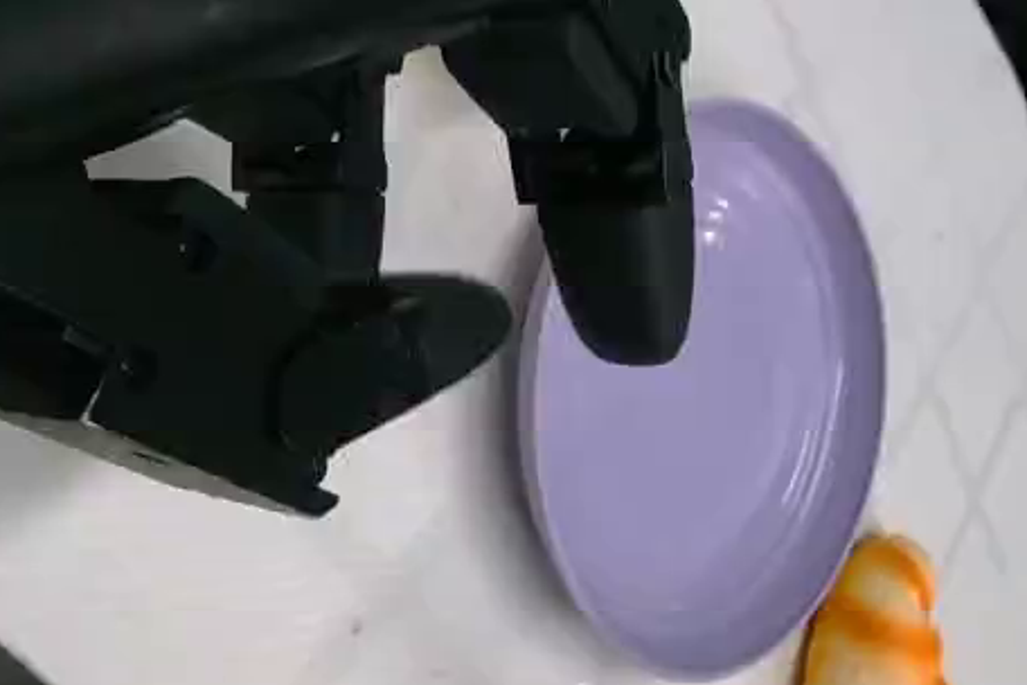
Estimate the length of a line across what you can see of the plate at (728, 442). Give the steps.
Actual size: about 19.8 cm
Edges: (700, 100), (700, 677)
Size in pixels = 677 - 100 = 577 px
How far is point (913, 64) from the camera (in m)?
0.48
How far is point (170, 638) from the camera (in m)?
0.21
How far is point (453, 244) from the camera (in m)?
0.27
